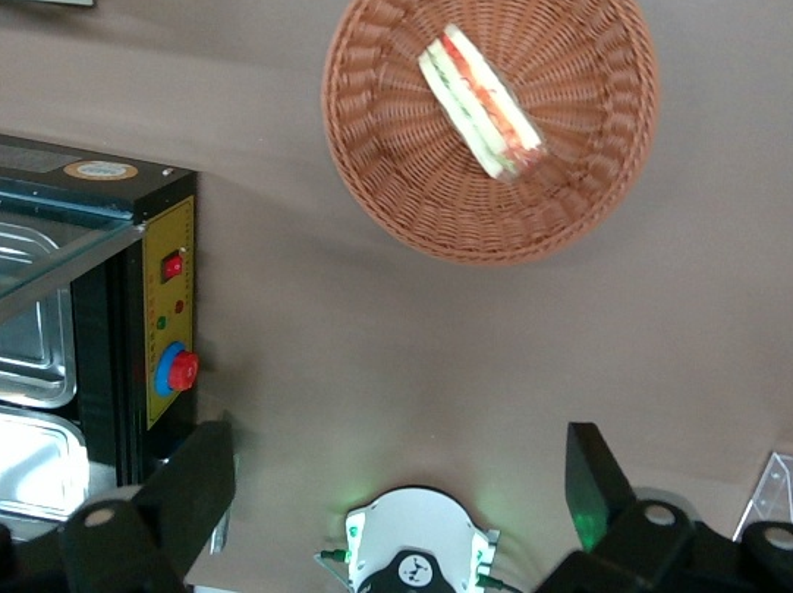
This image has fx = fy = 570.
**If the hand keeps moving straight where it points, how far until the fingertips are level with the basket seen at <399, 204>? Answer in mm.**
403

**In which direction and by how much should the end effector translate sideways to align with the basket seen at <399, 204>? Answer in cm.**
left: 3.2

